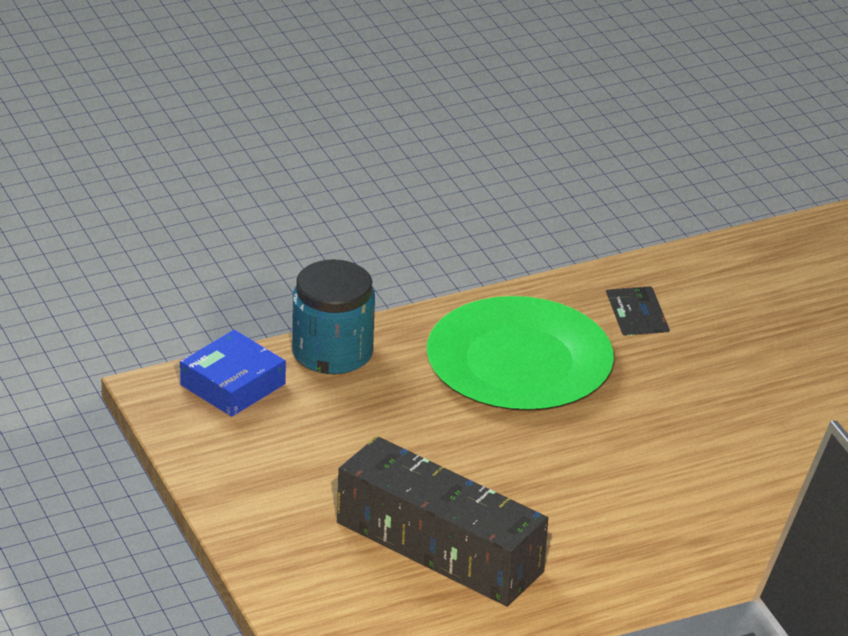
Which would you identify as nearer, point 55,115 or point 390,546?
point 390,546

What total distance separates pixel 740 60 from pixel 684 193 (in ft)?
1.500

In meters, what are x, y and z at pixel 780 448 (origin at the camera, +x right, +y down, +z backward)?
(0.373, 0.137, -3.180)

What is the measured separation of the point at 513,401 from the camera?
3207 mm

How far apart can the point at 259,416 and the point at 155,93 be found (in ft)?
7.372

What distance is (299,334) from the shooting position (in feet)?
10.618

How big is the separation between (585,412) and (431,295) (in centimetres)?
170.1

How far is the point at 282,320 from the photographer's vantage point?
4.833m

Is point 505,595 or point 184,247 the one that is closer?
point 505,595

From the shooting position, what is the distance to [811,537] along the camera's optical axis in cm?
288.7

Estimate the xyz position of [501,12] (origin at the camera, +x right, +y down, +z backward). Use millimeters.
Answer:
(143, -565, -5630)

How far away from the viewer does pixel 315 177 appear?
5.166 m

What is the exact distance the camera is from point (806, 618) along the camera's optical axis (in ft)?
9.483

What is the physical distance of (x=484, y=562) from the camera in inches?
116.21

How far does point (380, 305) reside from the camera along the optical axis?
4.875m

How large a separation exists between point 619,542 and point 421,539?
207 mm

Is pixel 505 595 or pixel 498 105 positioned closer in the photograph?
pixel 505 595
